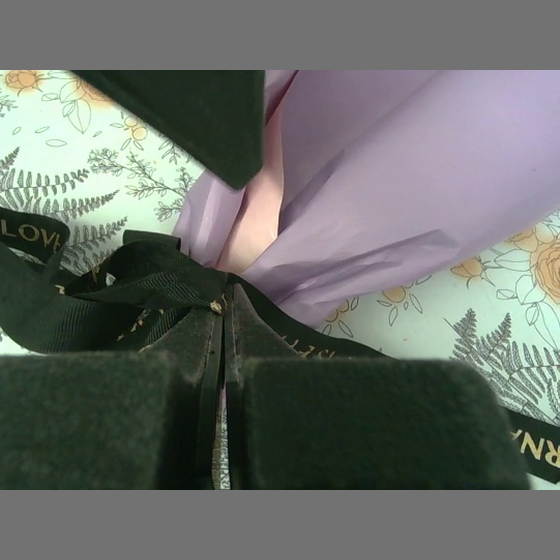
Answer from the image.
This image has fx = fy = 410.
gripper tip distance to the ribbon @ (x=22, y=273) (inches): 3.4
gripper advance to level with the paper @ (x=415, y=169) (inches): 1.5
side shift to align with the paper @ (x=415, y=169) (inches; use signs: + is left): -2.8
